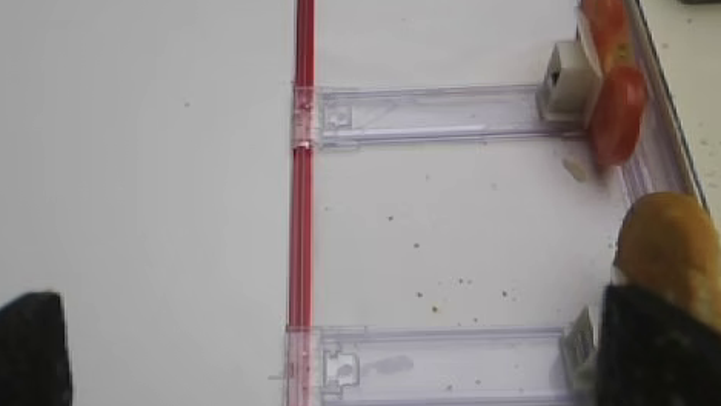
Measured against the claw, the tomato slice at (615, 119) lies right.
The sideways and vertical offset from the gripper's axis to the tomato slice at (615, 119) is 13.2 cm to the right and 3.5 cm down.
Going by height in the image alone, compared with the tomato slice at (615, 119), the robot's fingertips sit lower.
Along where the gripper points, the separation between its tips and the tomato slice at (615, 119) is 22.4 cm.
